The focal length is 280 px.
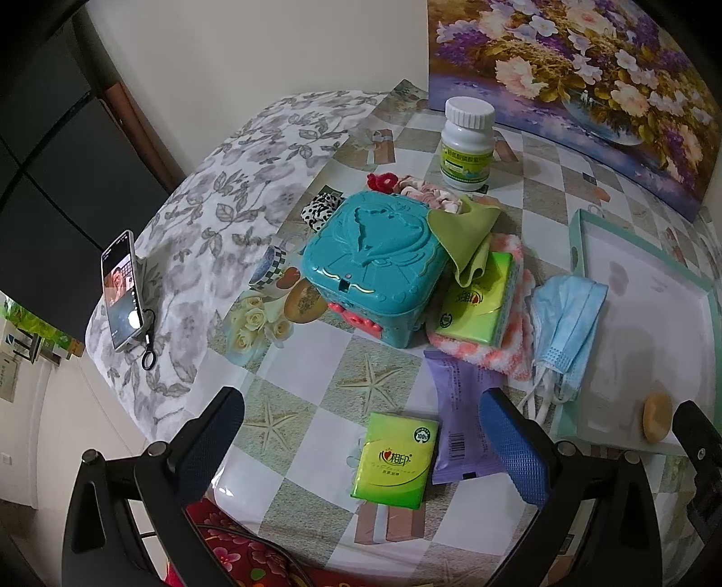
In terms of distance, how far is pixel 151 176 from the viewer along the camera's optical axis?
912 mm

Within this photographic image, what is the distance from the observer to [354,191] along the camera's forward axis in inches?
12.04

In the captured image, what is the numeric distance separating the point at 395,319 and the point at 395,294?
0.055 ft

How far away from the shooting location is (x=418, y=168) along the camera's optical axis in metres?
0.31

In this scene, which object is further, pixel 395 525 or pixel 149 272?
pixel 149 272

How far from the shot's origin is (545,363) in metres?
0.16

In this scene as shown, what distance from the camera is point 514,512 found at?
143 mm

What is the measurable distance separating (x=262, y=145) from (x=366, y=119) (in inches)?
7.47

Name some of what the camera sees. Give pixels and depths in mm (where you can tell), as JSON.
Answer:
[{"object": "white pill bottle", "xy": [466, 144], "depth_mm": 226}, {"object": "teal toy box", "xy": [370, 266], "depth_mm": 154}, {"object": "pink-white fluffy cloth", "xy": [510, 357], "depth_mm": 175}, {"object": "blue face mask", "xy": [566, 324], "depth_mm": 156}, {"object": "phone", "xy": [120, 294]}, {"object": "purple wipes pack", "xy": [460, 429], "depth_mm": 165}]

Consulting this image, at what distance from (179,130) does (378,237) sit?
1.19 meters

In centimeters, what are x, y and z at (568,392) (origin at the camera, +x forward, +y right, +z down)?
(15.3, 15.2, 6.0)

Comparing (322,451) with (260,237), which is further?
(260,237)

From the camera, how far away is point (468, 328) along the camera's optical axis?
0.560 feet

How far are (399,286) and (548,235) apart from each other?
218mm

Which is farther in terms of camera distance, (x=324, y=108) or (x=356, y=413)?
(x=324, y=108)

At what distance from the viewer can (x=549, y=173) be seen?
28.1cm

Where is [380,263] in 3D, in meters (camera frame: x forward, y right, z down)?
(0.152, 0.012, -0.026)

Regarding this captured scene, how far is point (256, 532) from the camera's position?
0.16 metres
